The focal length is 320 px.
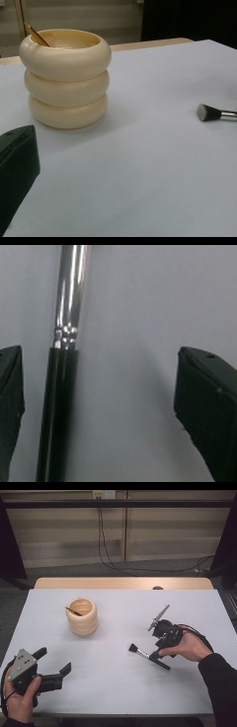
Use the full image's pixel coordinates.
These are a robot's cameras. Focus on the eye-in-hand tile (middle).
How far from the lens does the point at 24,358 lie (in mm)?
132

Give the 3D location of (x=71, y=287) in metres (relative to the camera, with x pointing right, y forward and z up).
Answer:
(-0.019, 0.124, 0.030)

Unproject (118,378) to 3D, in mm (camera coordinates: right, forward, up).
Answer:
(0, 134, -6)

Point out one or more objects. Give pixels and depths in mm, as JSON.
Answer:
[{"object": "handle", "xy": [58, 425], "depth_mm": 122}]

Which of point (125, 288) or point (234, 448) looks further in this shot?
point (125, 288)

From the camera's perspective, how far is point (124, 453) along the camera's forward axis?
0.444 feet

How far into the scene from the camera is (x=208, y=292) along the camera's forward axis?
135 millimetres

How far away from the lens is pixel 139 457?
13.5 cm

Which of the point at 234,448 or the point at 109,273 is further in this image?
the point at 109,273

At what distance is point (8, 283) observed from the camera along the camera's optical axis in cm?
13.1

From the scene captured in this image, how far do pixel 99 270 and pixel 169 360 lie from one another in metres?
0.047

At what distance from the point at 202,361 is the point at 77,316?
5.4 cm

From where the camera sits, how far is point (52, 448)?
122 mm

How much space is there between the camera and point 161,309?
134 mm

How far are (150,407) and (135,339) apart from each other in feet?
0.093

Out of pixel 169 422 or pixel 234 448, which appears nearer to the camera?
pixel 234 448

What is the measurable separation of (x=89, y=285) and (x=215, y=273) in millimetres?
51

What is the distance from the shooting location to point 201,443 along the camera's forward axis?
0.297ft
